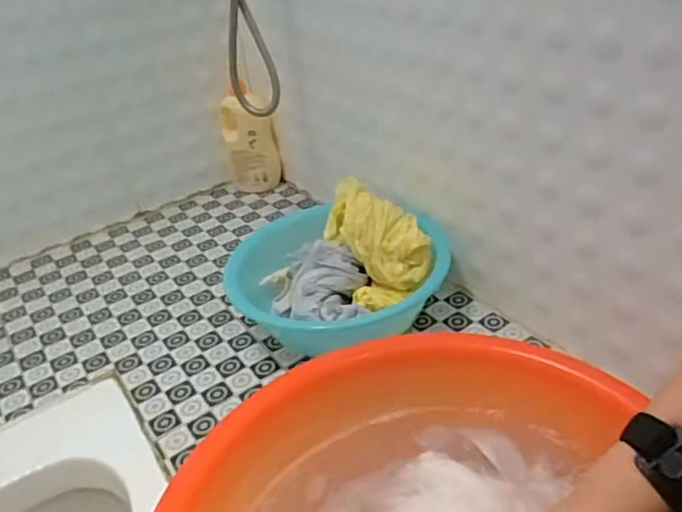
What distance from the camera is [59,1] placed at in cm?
96.8

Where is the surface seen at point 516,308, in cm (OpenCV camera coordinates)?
(24.4, 7.2, 84.6)

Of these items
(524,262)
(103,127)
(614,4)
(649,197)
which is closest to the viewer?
(614,4)

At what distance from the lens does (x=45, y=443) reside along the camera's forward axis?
815 millimetres

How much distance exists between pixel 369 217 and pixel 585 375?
14.84 inches

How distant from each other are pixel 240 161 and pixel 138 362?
0.457 meters

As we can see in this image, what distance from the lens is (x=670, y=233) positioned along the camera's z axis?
59.6 cm

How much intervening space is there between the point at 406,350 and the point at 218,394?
30.3cm

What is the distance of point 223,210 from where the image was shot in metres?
1.243

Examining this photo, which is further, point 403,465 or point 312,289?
point 312,289

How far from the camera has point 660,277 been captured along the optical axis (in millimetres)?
626

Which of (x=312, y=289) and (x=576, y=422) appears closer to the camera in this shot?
(x=576, y=422)

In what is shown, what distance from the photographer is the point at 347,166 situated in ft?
3.526

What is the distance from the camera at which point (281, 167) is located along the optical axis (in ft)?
4.151

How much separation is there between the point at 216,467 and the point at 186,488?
0.035 metres

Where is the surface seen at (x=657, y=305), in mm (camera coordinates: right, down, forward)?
(338, 53, 643)

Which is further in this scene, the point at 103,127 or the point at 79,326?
the point at 103,127

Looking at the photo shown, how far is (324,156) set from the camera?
1128mm

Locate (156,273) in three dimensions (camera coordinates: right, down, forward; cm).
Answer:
(-32.2, 3.0, 110.2)

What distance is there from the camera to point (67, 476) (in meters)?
0.801

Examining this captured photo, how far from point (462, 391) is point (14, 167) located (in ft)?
2.766

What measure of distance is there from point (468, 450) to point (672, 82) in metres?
0.405

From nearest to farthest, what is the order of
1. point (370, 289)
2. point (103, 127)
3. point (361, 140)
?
point (370, 289) → point (361, 140) → point (103, 127)
